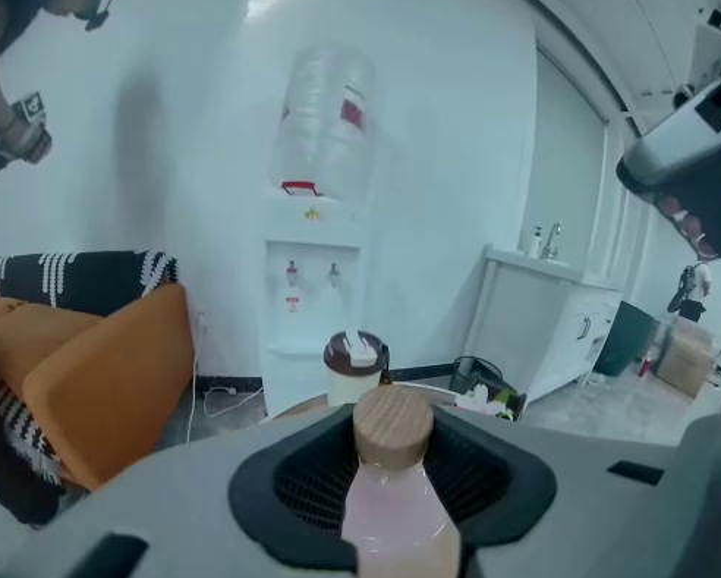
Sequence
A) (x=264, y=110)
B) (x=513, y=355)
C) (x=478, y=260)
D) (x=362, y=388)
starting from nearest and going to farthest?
(x=362, y=388), (x=264, y=110), (x=513, y=355), (x=478, y=260)

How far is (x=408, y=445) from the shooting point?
0.075 meters

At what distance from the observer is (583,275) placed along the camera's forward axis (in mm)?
582

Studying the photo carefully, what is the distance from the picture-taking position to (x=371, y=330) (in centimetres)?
103.9

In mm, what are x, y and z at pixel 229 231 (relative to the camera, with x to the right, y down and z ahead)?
(-499, -219, 782)

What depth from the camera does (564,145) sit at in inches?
46.92

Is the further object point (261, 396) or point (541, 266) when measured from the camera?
point (261, 396)

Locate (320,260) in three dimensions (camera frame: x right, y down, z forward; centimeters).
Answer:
(-10.7, -7.6, 58.4)

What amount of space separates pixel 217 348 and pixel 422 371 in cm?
105.9

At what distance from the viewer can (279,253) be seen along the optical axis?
54.8 cm

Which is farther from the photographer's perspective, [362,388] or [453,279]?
[453,279]

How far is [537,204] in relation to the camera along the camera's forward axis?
1.224m

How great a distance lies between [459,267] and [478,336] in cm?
43.6

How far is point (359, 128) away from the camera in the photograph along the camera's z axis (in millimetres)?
571

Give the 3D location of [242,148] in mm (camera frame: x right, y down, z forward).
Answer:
(-445, -514, 709)

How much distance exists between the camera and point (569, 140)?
118.9cm

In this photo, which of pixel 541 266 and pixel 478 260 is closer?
pixel 541 266

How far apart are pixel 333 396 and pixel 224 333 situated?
791mm

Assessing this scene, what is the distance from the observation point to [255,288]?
2.831ft

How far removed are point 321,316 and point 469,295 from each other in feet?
2.811

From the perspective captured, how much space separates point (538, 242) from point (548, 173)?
0.728 m

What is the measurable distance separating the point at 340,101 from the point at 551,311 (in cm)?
105.8

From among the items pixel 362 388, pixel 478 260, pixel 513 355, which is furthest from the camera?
pixel 478 260
